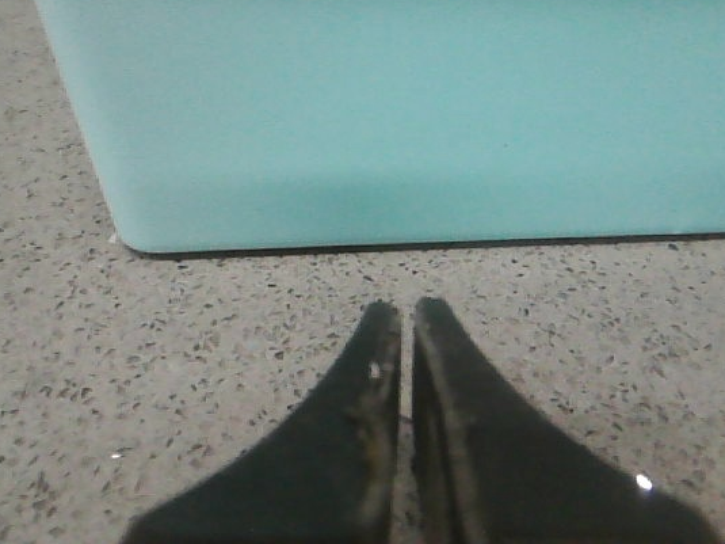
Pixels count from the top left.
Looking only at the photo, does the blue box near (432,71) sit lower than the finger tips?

No.

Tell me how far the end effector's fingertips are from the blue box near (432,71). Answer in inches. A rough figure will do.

About 3 inches from the blue box near (432,71).

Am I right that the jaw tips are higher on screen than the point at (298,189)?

No.

